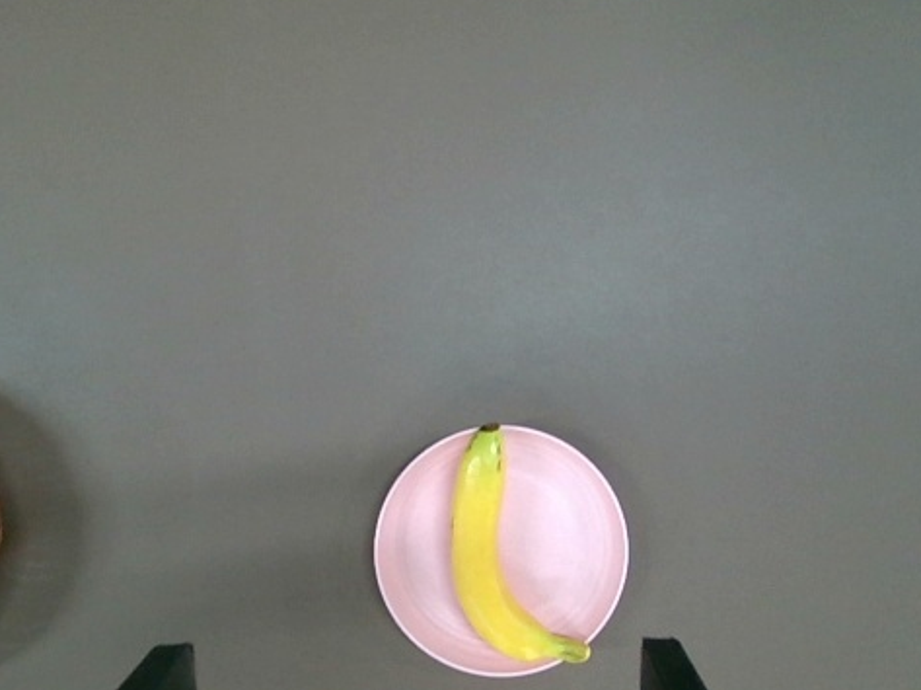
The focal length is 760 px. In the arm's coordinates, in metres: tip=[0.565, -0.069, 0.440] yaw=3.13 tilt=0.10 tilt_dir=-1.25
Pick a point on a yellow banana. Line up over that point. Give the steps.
Yellow banana: pixel (495, 614)
Spot straight below the gripper: (467, 444)
Error right in the picture: about 0.020 m
Error up in the picture: about -0.131 m
Picture right, in the arm's axes = (cos(yaw), sin(yaw)) = (cos(3.13), sin(3.13)) = (-1.000, 0.012)
Picture up, in the arm's axes = (-sin(yaw), cos(yaw)) = (-0.012, -1.000)
Move = error right * picture right + error up * picture up = 0.020 * (-1.000, 0.012) + (-0.131) * (-0.012, -1.000) = (-0.018, 0.131) m
Goal = tip + move = (0.565, -0.069) + (-0.018, 0.131) = (0.547, 0.062) m
Length of the move = sqrt((-0.018)^2 + 0.131^2) = 0.132 m
Lined up to begin with (within 0.02 m)? 0.132 >= 0.02, so no
